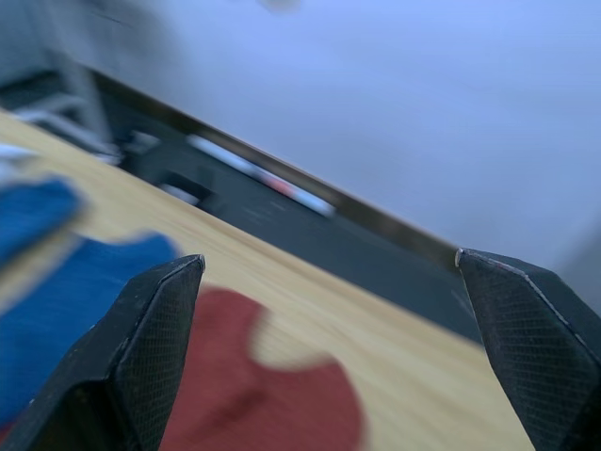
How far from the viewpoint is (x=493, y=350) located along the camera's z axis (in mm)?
86

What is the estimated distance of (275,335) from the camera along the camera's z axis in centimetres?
25.5

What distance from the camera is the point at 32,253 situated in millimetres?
289

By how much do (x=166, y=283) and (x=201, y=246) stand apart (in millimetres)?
230

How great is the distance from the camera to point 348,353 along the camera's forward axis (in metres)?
0.25

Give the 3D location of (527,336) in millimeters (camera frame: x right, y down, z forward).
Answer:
(45, 22, 73)

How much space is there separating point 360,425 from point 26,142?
41.1 cm

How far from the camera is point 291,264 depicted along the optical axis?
297 mm

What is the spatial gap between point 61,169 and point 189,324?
13.47 inches

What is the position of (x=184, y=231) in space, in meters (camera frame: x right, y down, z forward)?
(-0.098, 0.005, 0.312)

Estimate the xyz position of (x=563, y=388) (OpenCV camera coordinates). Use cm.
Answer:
(4.6, 2.8, 6.3)

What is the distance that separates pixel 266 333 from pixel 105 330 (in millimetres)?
200

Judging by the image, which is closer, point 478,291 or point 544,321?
point 544,321

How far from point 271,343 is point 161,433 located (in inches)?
7.18

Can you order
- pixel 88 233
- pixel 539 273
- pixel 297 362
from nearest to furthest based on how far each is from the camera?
pixel 539 273 < pixel 297 362 < pixel 88 233

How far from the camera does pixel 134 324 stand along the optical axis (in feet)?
0.21

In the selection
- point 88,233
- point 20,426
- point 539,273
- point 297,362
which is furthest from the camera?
point 88,233

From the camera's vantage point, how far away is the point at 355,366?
24.4cm

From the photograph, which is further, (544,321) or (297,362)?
(297,362)

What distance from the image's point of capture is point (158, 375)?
7.3 centimetres

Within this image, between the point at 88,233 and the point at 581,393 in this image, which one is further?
the point at 88,233

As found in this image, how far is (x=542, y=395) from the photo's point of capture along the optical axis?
69mm

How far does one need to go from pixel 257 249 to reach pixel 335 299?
7.6 centimetres
